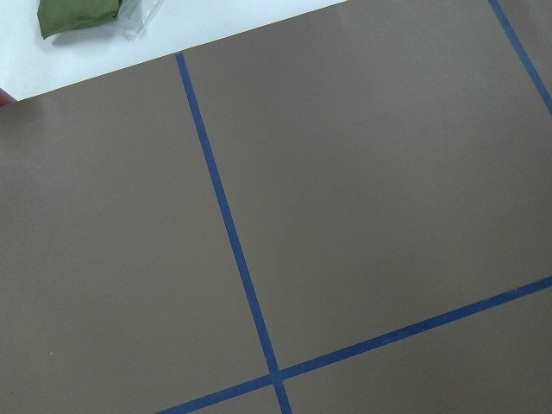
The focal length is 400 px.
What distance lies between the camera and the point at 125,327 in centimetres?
42.6

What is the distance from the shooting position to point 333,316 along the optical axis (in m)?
0.422

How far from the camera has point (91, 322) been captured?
42.8 centimetres

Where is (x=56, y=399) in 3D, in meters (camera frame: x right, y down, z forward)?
(-0.226, 0.196, 0.410)

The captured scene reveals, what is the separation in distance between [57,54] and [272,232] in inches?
18.07

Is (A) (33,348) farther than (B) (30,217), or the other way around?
(B) (30,217)

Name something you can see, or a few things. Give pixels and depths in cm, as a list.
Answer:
- green pouch [78, 16]: 59.2 cm

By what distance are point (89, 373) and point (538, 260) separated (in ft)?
1.603

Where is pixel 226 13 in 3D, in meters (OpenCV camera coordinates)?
(-0.078, -0.305, 0.624)

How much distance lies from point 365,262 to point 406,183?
103mm

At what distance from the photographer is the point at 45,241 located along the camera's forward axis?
1.478ft

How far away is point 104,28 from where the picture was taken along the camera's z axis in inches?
24.56

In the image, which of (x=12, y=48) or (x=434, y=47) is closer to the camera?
(x=434, y=47)

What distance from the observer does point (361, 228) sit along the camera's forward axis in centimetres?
44.4

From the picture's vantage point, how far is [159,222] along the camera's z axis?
0.452m

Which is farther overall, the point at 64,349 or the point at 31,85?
the point at 31,85

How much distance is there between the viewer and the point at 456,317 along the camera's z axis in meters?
0.416

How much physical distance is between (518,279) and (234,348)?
30.9 cm
